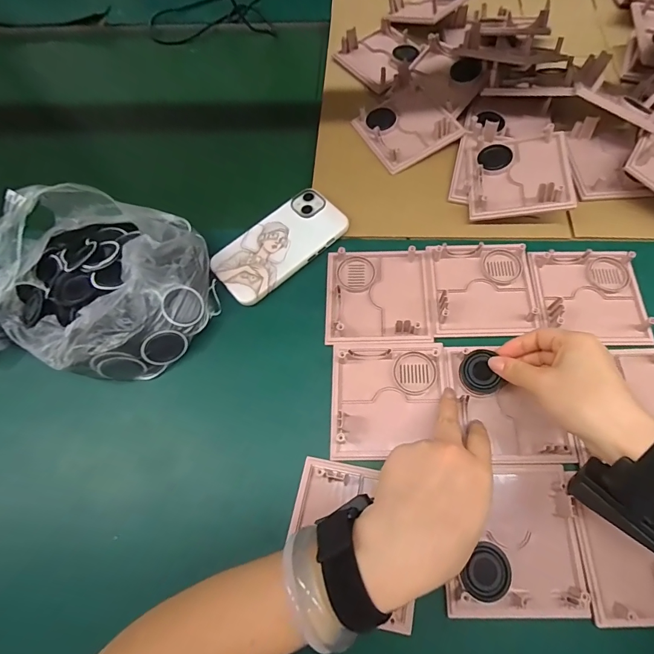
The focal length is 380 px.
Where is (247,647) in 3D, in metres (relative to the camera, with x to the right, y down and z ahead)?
(-0.042, 0.178, 0.225)

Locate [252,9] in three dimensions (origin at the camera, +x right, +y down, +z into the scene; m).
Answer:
(-0.114, -0.510, 0.615)

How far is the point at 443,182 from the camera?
43.8cm

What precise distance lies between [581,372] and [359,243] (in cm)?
25.7

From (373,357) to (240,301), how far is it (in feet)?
0.495

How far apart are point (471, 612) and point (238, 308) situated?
0.334 meters

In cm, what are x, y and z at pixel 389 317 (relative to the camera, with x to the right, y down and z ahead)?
(6.7, -1.1, 38.4)

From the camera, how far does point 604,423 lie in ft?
0.760

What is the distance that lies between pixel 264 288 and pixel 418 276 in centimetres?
16.4

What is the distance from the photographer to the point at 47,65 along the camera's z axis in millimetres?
878

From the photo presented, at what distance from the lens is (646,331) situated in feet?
1.115

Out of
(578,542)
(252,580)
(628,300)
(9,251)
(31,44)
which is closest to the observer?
(252,580)

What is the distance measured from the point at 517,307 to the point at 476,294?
43 mm

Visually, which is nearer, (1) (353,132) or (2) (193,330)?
(2) (193,330)

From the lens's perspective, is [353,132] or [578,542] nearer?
[578,542]

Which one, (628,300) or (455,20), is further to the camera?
(455,20)

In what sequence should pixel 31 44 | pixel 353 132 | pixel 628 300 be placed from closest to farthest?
pixel 628 300 → pixel 353 132 → pixel 31 44

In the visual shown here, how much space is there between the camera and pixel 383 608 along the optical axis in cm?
21.0

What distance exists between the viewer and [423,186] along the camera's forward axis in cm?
44.2

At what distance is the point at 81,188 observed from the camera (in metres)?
0.426

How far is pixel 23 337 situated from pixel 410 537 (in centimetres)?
39.9

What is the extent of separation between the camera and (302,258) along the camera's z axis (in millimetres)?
418

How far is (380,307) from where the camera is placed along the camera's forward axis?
1.277 ft
